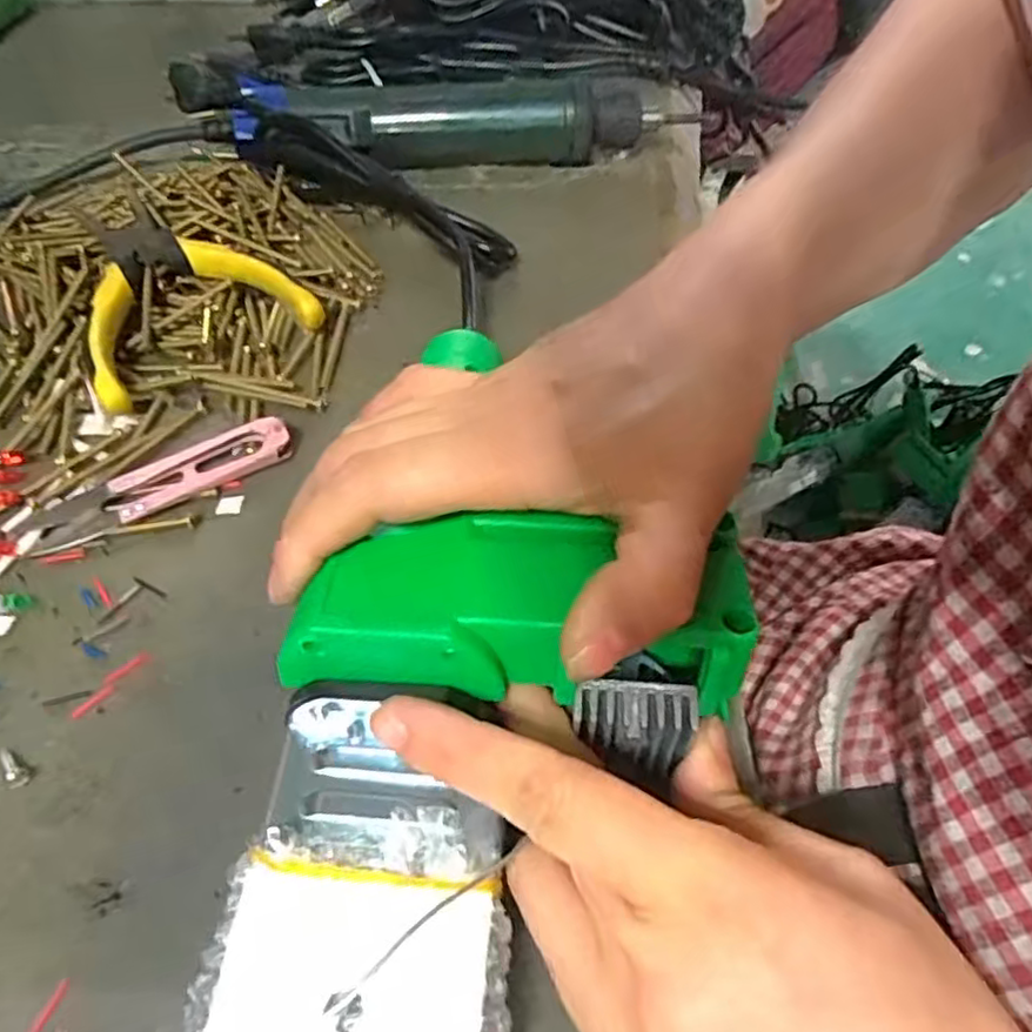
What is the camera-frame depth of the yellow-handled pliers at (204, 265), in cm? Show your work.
Edge pixels: (89, 313), (326, 313)
Actual size across the line of sight ≈ 10.8 cm
Size in pixels = 326 − 89 = 237 px
Focal length ≈ 750 px
Depth = focal length × actual size / size in pixels = 750 × 10.8 / 237 = 34.2 cm
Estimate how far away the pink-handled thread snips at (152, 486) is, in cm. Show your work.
Edge pixels: (14, 547), (291, 432)
Actual size across the line of sight ≈ 11.4 cm
Size in pixels = √((291 − 14)² + (547 − 432)²) = 300 px
Depth = focal length × actual size / size in pixels = 750 × 11.4 / 300 = 28.5 cm
